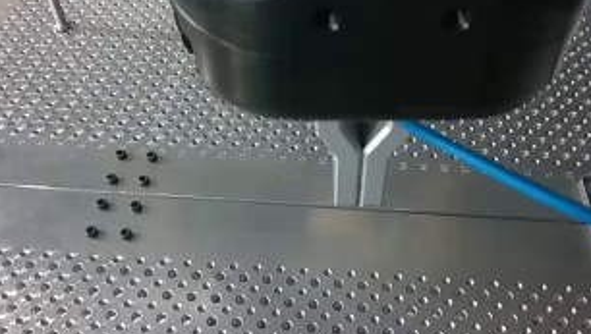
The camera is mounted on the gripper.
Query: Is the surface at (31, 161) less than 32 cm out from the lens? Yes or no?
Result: No
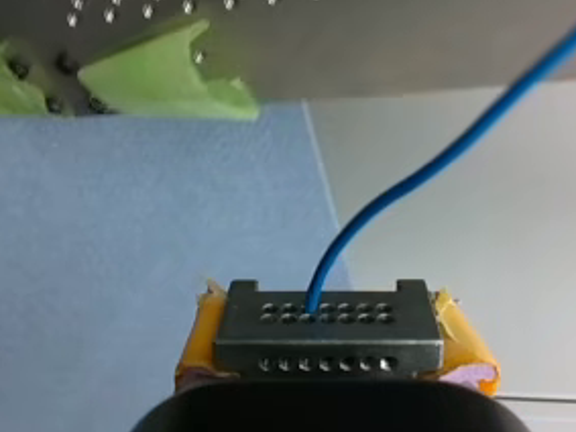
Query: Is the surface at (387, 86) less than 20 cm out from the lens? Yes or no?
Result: No
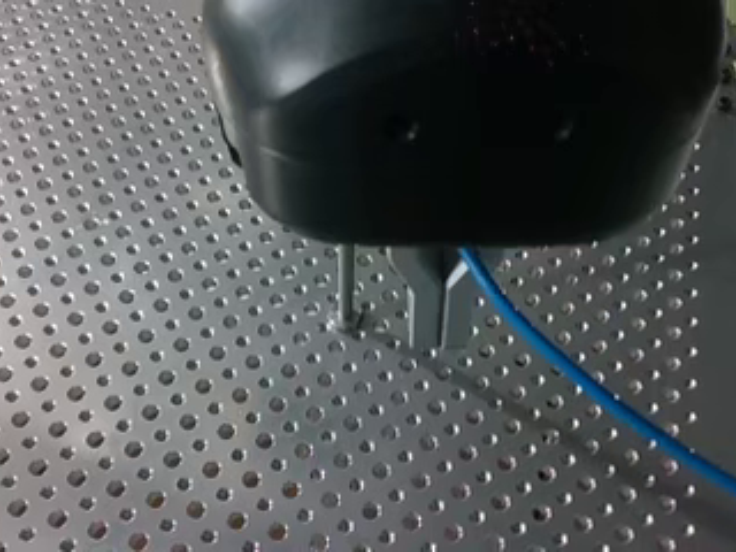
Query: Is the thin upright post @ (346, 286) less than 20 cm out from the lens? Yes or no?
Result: No
